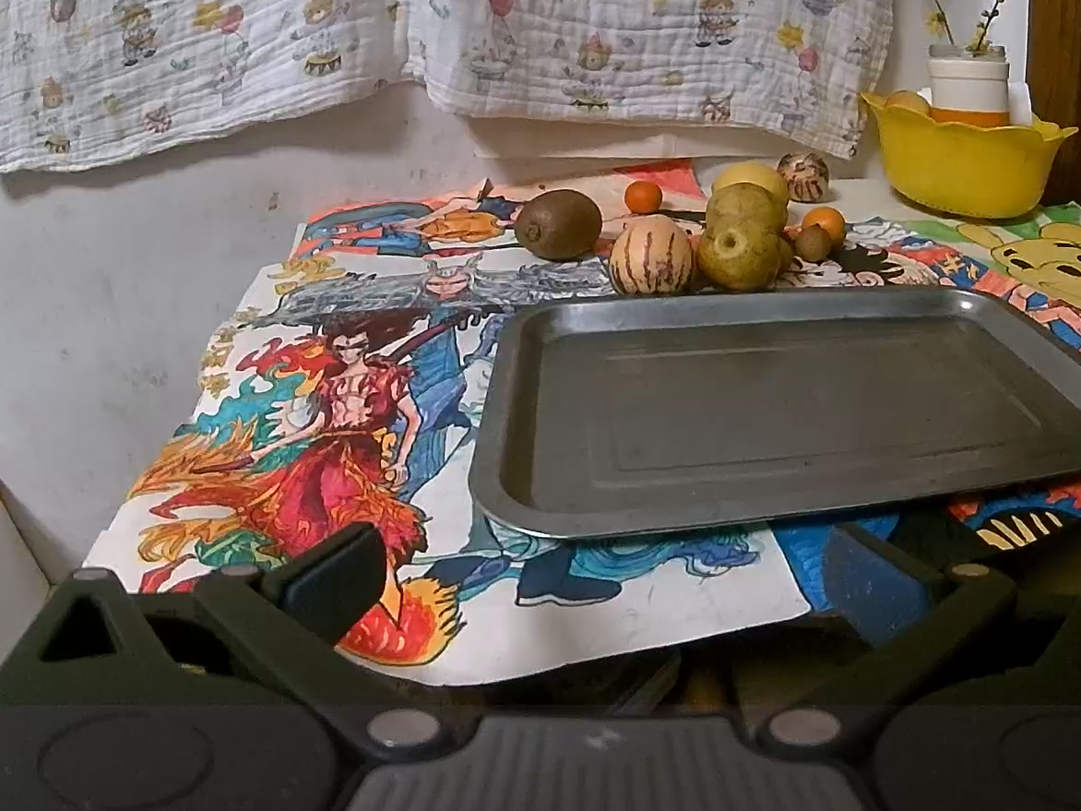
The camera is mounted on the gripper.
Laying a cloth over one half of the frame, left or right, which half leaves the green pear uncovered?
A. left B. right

A.

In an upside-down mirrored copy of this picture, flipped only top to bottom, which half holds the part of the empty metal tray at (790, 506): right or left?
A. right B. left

A.

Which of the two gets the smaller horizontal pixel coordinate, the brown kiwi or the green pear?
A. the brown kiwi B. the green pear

A.

